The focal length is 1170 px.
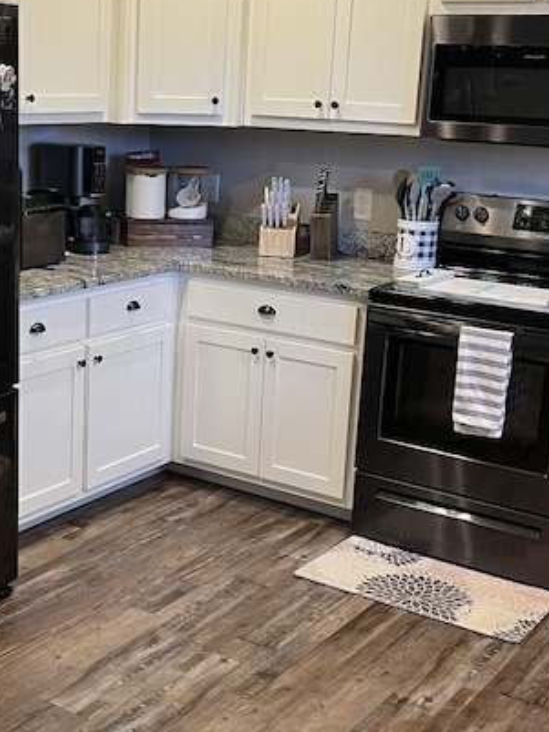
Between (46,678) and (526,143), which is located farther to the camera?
(526,143)

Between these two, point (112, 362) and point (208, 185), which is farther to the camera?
point (208, 185)

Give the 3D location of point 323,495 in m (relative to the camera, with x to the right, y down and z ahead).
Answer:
(0.18, 0.47, 4.32)

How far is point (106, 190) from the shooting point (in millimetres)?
4818

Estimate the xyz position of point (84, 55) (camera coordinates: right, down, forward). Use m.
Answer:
(-0.69, -1.13, 4.23)

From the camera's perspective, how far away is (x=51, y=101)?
4100 mm

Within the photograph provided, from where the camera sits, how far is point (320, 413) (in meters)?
4.24

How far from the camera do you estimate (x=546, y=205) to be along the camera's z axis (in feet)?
13.8

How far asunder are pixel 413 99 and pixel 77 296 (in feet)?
4.52

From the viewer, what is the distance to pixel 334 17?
14.0ft

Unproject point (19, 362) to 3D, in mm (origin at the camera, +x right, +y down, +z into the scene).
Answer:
(-782, -11, 3524)

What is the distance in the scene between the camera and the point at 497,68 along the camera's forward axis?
13.0 ft

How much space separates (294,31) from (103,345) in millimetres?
1380

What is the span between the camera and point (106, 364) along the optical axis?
410cm

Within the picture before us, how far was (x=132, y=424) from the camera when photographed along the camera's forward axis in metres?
4.32

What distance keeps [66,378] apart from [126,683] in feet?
3.85

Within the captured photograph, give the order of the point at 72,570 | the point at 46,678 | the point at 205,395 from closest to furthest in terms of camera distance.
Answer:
the point at 46,678 < the point at 72,570 < the point at 205,395

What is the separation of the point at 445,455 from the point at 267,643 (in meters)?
0.96

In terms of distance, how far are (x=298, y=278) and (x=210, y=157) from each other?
1.09 metres

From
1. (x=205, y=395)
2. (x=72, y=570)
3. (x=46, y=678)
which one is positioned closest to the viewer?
(x=46, y=678)

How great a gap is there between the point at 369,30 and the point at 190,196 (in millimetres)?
965

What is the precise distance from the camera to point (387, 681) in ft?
10.7

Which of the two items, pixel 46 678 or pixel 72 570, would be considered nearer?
pixel 46 678
